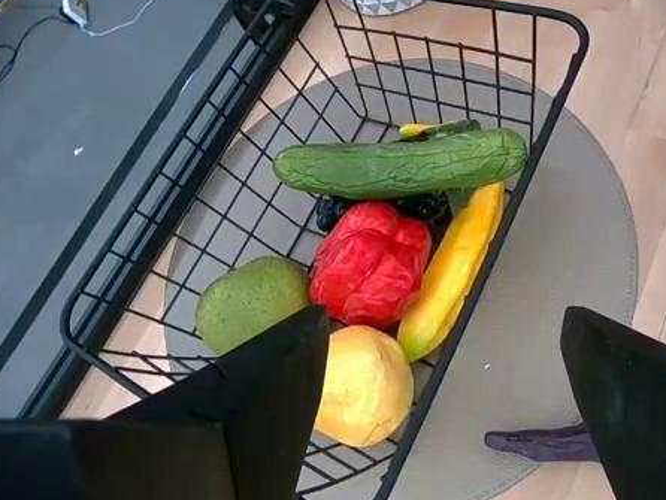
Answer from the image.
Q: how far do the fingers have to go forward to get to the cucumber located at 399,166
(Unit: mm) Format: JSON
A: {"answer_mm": 181}
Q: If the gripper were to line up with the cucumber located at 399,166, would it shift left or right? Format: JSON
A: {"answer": "left"}
